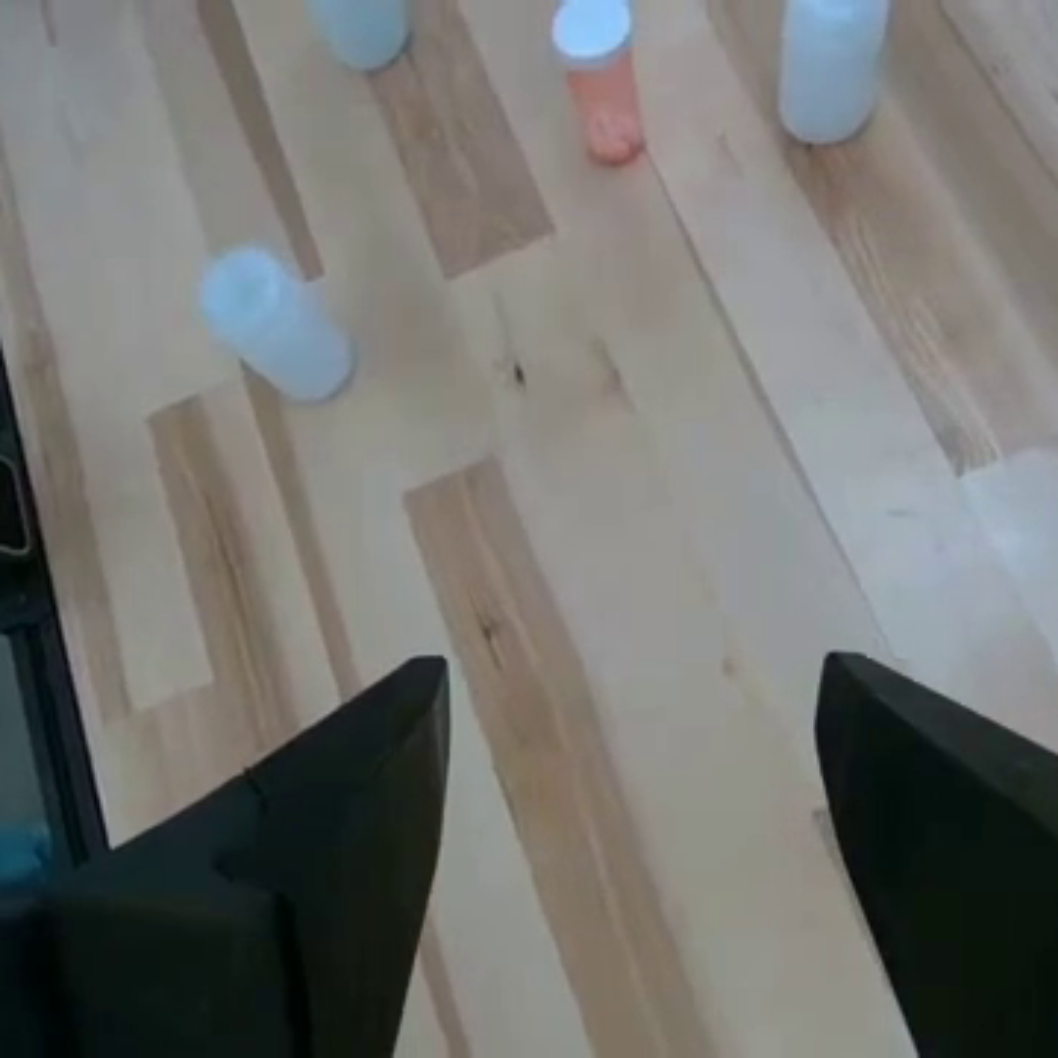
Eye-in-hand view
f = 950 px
Give the 3D coordinates of the small vial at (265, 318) relative to the camera origin, in mm, with the axis convention x right, y up, z backward. [-91, 71, -310]
so where's the stubby white bottle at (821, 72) relative to the camera? x, y, z please, in mm, axes x right, y up, z backward. [92, 155, -314]
